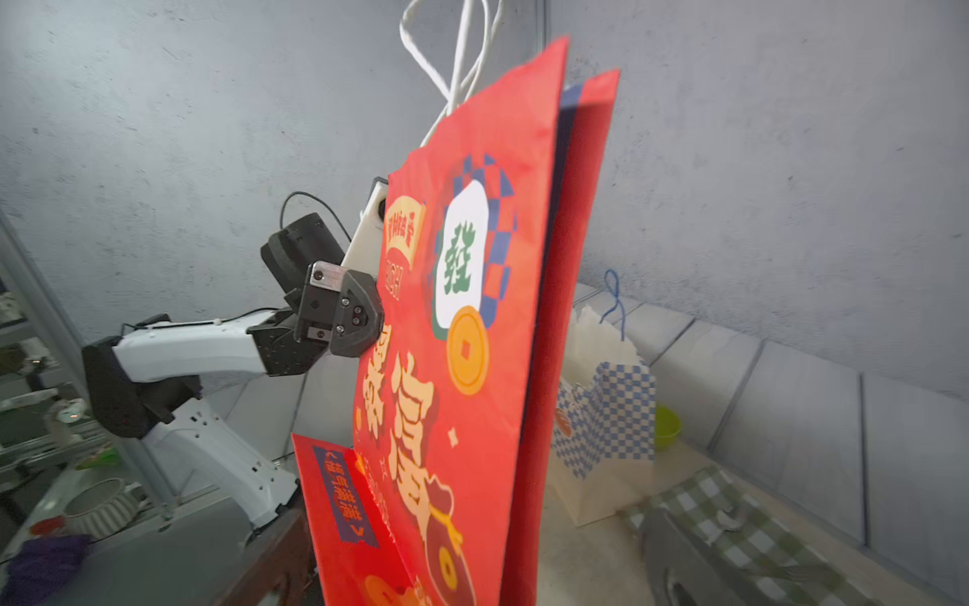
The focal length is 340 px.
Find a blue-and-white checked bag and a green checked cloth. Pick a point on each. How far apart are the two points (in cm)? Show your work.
Blue-and-white checked bag: at (610, 413), depth ≈ 55.0 cm
Green checked cloth: at (762, 544), depth ≈ 49.4 cm
Difference across the image ≈ 26.0 cm
Depth difference = 55.0 - 49.4 = 5.6 cm
Straight-line distance = sqrt(difference across the image^2 + depth difference^2) = sqrt(26.0^2 + 5.6^2) = 26.6 cm
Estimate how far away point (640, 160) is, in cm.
69.5
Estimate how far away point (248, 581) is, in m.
0.07
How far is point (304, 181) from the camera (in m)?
0.64
